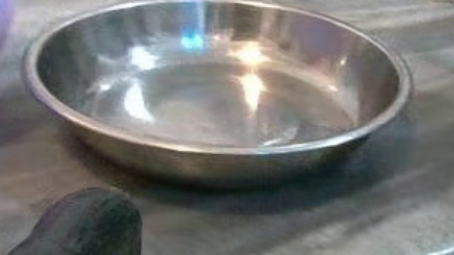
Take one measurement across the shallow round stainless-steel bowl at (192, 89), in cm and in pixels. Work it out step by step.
True span ≈ 14.4 cm
Edges: (24, 73), (398, 110)
Span in pixels = √((398 - 24)² + (110 - 73)²) = 376 px
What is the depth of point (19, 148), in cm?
23.1
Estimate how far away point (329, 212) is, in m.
0.217
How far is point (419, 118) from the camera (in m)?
0.282
